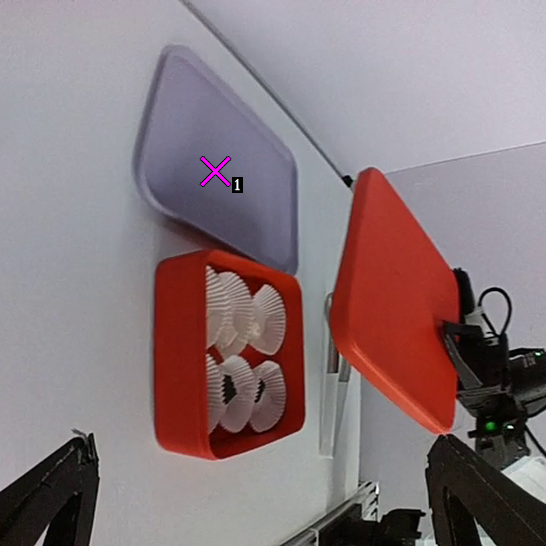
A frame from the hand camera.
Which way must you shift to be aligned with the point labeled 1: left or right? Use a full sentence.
With respect to the fingers, the point labeled 1 is located on the left.
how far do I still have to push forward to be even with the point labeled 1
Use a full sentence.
Moving straight along its axis, the tool tip reaches the level of the point labeled 1 after 39.1 centimetres.
